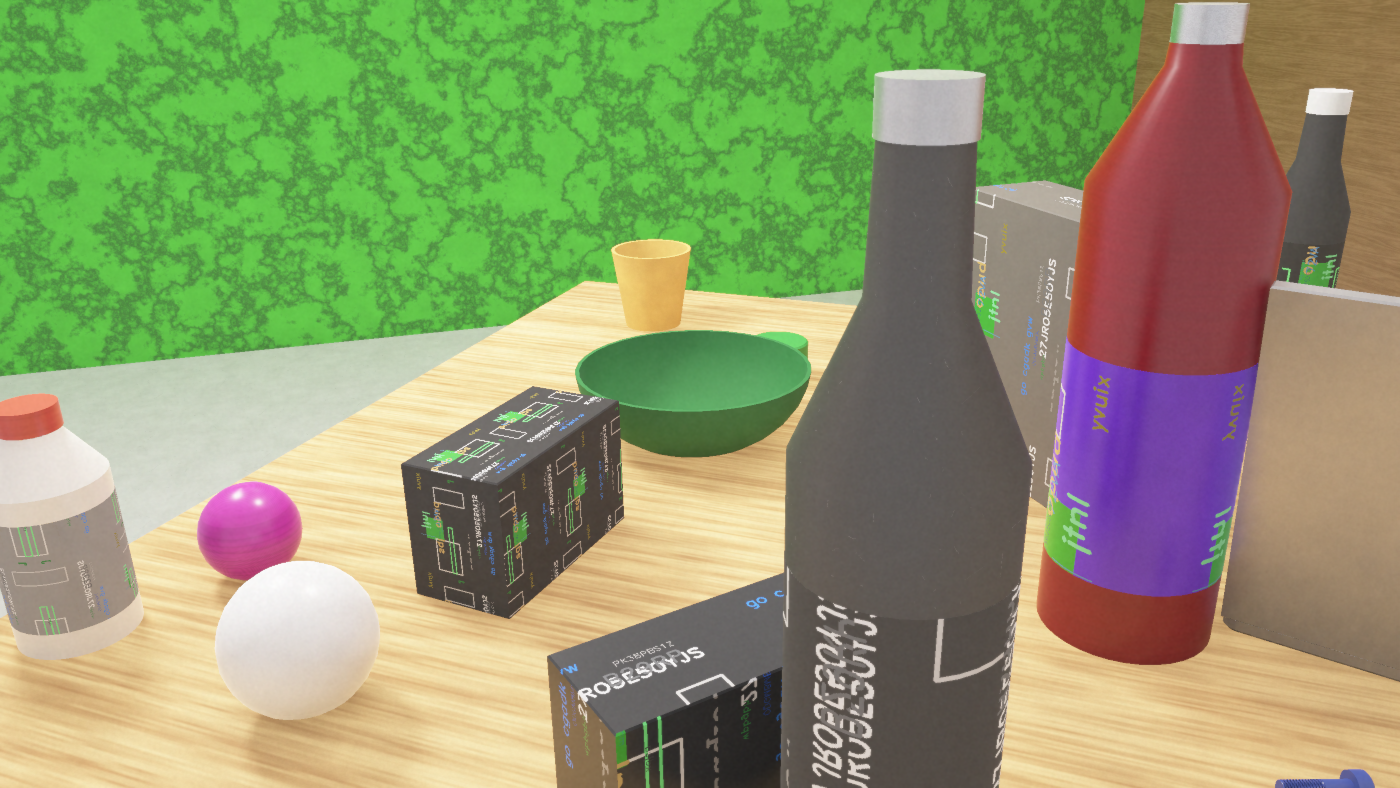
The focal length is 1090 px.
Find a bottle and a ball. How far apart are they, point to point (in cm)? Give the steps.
Bottle: at (60, 537), depth ≈ 54.5 cm
Ball: at (297, 640), depth ≈ 48.1 cm
Offset in the image plane ≈ 14.7 cm
Depth offset = 54.5 − 48.1 = 6.4 cm
Straight-line distance = √(offset in the image plane² + depth offset²) = √(14.7² + 6.4²) = 16.0 cm
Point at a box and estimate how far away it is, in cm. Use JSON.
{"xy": [514, 498], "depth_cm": 58.0}
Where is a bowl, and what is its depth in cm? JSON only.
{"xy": [697, 385], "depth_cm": 87.3}
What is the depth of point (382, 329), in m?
3.59
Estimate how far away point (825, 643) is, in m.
0.34
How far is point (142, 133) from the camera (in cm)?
319.0
